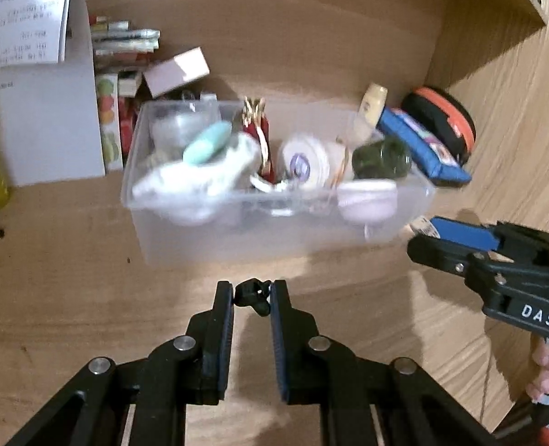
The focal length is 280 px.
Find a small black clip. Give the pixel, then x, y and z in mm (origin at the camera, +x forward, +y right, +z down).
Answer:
(252, 294), at (115, -9, 30)

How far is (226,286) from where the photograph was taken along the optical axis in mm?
113

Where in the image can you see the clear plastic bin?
(277,237)

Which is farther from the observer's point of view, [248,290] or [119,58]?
[119,58]

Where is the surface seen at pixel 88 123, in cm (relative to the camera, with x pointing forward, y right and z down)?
(22.0, -18.1, -9.8)

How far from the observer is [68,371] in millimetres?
125

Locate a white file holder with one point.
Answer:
(43, 119)

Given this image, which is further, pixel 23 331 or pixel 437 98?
pixel 437 98

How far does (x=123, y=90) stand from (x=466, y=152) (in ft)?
1.600

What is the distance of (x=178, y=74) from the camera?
269 millimetres

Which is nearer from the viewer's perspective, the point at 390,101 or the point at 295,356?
the point at 295,356

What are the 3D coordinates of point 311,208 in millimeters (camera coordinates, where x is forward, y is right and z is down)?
(200, 26, -10)

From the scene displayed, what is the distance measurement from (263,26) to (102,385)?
0.411 meters

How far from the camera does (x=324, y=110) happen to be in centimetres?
31.5

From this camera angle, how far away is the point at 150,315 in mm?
173

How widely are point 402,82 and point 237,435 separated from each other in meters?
0.572

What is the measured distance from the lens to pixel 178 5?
10.23 inches

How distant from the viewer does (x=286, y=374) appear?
71 millimetres

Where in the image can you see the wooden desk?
[70,311]

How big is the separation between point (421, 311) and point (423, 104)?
0.355 m

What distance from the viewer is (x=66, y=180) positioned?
24.6 centimetres
